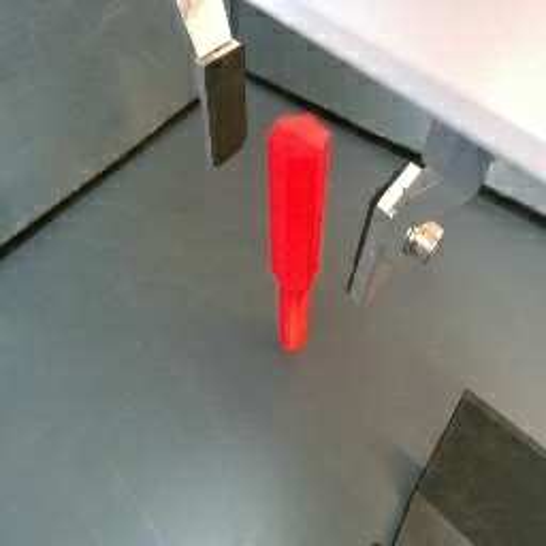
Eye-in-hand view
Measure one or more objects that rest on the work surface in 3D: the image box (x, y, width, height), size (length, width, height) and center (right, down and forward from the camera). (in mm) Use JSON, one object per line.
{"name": "red plastic peg", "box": [269, 115, 62, 235], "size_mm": [21, 16, 100], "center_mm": [10, -3, 155]}

